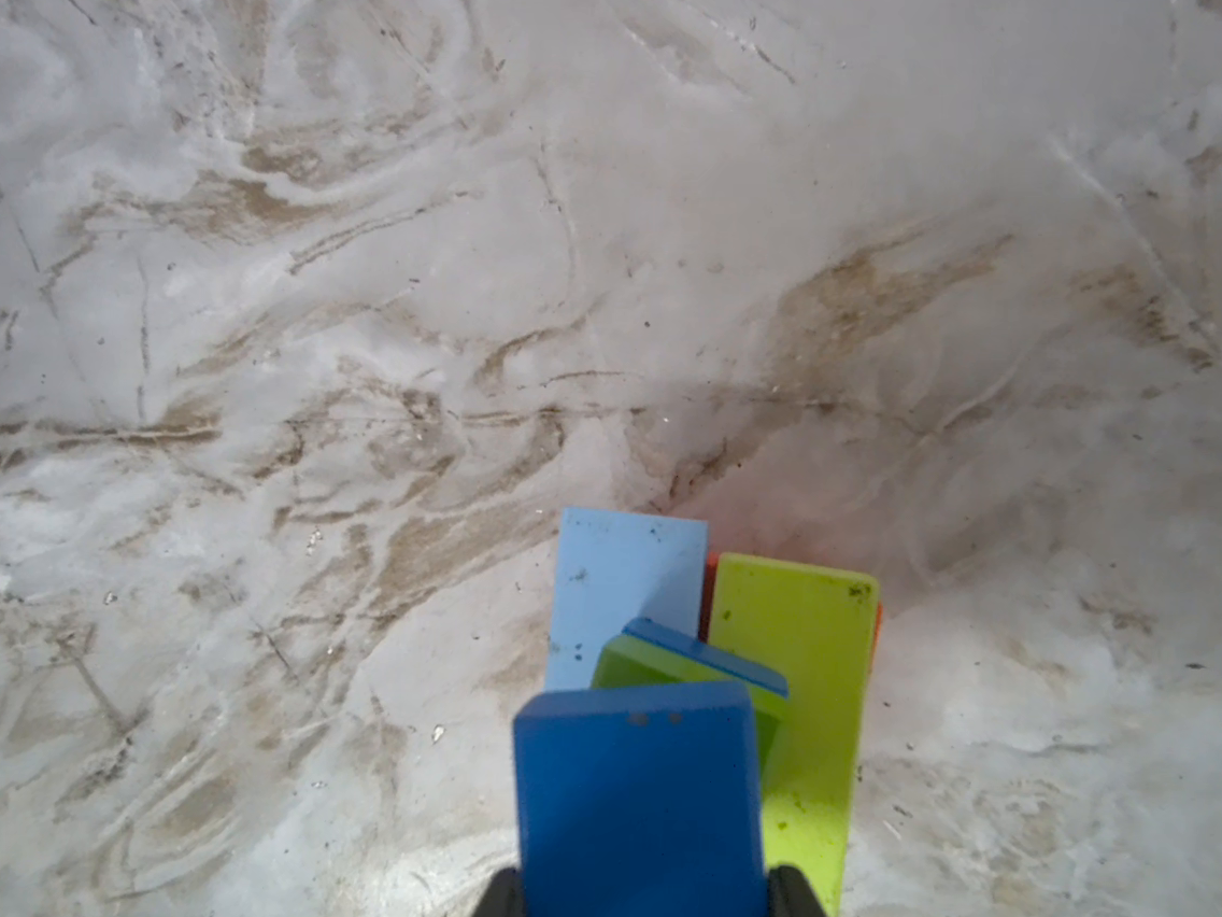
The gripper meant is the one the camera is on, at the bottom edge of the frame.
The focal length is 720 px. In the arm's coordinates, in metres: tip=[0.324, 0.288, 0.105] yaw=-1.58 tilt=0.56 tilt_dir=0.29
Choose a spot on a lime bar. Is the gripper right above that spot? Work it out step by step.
Lime bar: at (796, 617)
Where the gripper would land: (641, 906)
Error right in the image: about 0.022 m
Error up in the image: about 0.031 m
Image right, in the arm's axes = (cos(yaw), sin(yaw)) = (cos(-1.58), sin(-1.58)) = (-0.009, -1.000)
Image up, in the arm's axes = (-sin(yaw), cos(yaw)) = (1.000, -0.009)
Move = error right * image right + error up * image up = 0.022 * (-0.009, -1.000) + 0.031 * (1.000, -0.009) = (0.031, -0.022) m
New position = tip + move = (0.324, 0.288) + (0.031, -0.022) = (0.355, 0.266) m
Distance to move = sqrt(0.031^2 + (-0.022)^2) = 0.038 m
Lined up (within 0.02 m)? 0.038 >= 0.02, so no
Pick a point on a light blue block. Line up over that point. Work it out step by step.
Light blue block: at (631, 563)
Where the gripper would land: (641, 906)
Error right in the image: about -0.009 m
Error up in the image: about 0.041 m
Image right, in the arm's axes = (cos(yaw), sin(yaw)) = (cos(-1.58), sin(-1.58)) = (-0.009, -1.000)
Image up, in the arm's axes = (-sin(yaw), cos(yaw)) = (1.000, -0.009)
Move = error right * image right + error up * image up = -0.009 * (-0.009, -1.000) + 0.041 * (1.000, -0.009) = (0.041, 0.009) m
New position = tip + move = (0.324, 0.288) + (0.041, 0.009) = (0.365, 0.297) m
Distance to move = sqrt(0.041^2 + 0.009^2) = 0.042 m
Lined up to begin with (within 0.02 m)? 0.042 >= 0.02, so no
